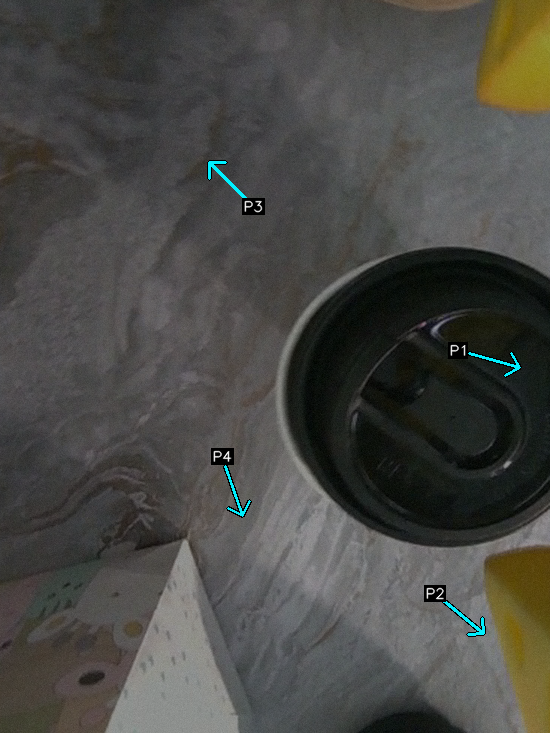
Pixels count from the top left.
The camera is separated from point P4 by 292 mm.
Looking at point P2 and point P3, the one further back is point P2.
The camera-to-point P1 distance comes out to 151 mm.
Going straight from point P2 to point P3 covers 266 mm.
